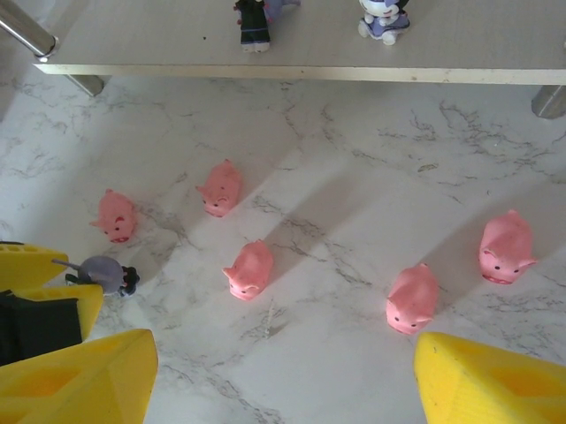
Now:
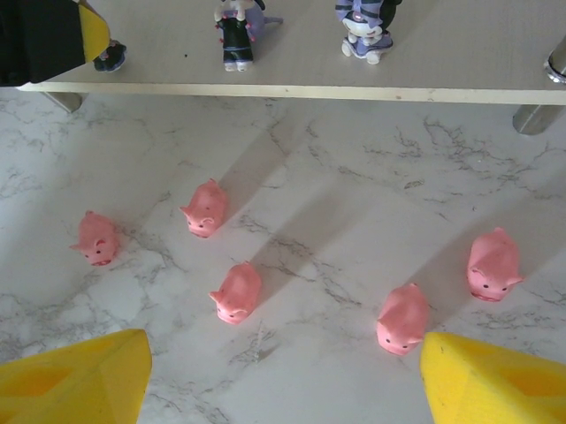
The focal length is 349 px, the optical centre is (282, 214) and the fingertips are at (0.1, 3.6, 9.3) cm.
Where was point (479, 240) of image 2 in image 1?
[492, 223]
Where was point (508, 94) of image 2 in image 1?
[527, 73]
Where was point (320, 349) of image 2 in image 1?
[329, 327]
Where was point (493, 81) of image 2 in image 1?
[511, 61]
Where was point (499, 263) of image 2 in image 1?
[512, 245]
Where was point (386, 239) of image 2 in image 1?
[398, 221]
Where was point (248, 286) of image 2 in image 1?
[261, 264]
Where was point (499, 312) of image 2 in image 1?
[510, 295]
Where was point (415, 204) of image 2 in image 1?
[428, 187]
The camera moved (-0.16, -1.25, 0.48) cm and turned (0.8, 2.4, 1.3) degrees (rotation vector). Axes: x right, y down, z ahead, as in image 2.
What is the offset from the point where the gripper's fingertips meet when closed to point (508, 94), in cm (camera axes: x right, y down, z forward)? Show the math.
Same point in image 1: (527, 73)
Lens distortion: small
Without the rotation = (527, 73) rotated by (-0.8, -2.4, -1.3) degrees = (501, 77)
Parallax in y = 77 - 94 = -17 px
Pixels from centre = 77 - 214 = -137 px
Depth = (focal length · move down - pixels from centre · move ahead) / parallax = (349 · (-1.25) - (-137) · 0.48) / (-17) = (-436.25 - (-65.76)) / (-17) = -370.49 / (-17) = 21.8 cm
Right of the camera ≈ 14.3 cm
Down from the camera ≈ -7.7 cm
From the fingertips = (right, down, depth) - fingertips = (14.3, -7.7, 21.8) - (0.1, 3.6, 9.3) = (14.2, -11.3, 12.5) cm
Is that point where the fingertips would close? no
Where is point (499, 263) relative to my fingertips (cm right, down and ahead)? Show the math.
Same point in image 1: (512, 245)
Lens distortion: small
Without the rotation = (512, 245) rotated by (-0.8, -2.4, -1.3) degrees = (493, 244)
Parallax in y = 244 - 263 = -19 px
Pixels from centre = 244 - 214 = 30 px
Depth = (focal length · move down - pixels from centre · move ahead) / parallax = (349 · (-1.25) - 30 · 0.48) / (-19) = (-436.25 - 14.4) / (-19) = -450.65 / (-19) = 23.7 cm
Right of the camera ≈ 14.9 cm
Down from the camera ≈ 3.3 cm
From the fingertips = (right, down, depth) - fingertips = (14.9, 3.3, 23.7) - (0.1, 3.6, 9.3) = (14.8, -0.3, 14.4) cm
Is that point where the fingertips would close? no
